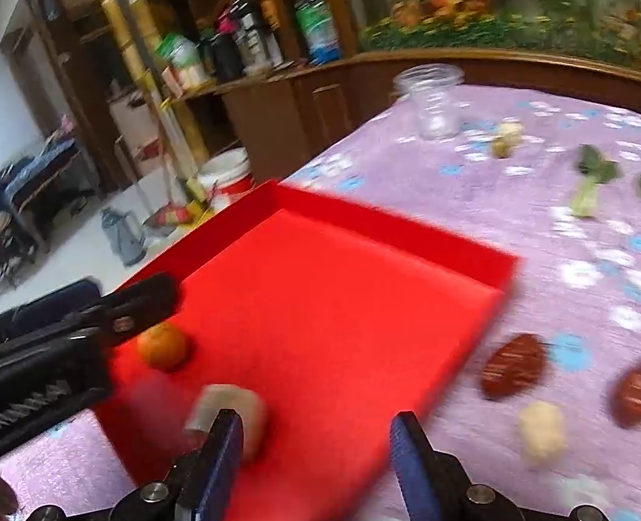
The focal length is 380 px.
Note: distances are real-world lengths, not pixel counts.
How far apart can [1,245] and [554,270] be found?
3.833 meters

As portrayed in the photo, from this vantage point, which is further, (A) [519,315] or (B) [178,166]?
(B) [178,166]

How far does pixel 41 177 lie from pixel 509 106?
3.705 m

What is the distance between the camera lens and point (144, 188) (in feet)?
10.169

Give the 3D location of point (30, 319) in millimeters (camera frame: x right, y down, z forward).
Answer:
(-140, 22, 144)

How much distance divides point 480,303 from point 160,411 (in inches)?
8.50

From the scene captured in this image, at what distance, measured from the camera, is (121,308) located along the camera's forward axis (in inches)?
4.80

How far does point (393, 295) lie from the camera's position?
250mm

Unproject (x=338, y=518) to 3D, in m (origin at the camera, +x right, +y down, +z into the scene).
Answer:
(0.008, 0.108, 0.135)

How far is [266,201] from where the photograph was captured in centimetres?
35.7

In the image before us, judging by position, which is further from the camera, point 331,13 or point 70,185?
point 70,185

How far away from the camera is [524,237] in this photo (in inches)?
10.67

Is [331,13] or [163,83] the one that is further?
[163,83]

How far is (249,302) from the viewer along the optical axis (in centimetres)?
27.6

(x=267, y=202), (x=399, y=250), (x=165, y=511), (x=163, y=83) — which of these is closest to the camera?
(x=165, y=511)

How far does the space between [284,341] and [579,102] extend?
0.622 meters

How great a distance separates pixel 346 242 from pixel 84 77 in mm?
3845

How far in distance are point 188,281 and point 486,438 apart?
0.256m

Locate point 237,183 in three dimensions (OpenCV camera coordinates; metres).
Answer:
(-0.420, -0.403, 1.907)

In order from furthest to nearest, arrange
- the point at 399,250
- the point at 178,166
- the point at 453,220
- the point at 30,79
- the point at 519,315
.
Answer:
the point at 30,79 > the point at 178,166 > the point at 453,220 > the point at 399,250 > the point at 519,315

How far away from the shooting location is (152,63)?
178.5cm

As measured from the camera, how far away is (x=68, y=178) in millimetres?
3309

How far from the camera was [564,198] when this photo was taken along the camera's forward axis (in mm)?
300
